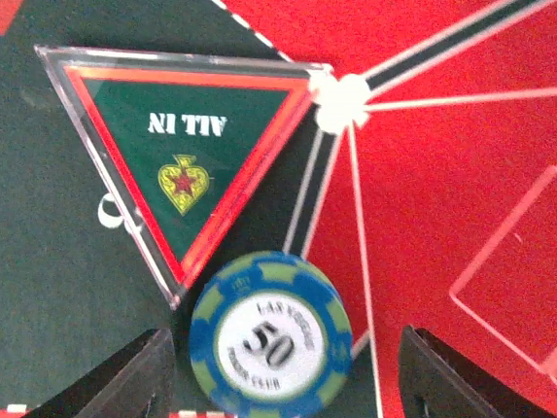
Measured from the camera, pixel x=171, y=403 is 102 millimetres away.
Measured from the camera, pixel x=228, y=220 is 97 millimetres away.
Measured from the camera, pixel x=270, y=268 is 92 millimetres away.
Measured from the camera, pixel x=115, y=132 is 96 millimetres away.
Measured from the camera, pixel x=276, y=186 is 100 millimetres away.
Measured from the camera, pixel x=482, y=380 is 64 millimetres away.
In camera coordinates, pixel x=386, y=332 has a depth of 102 millimetres.
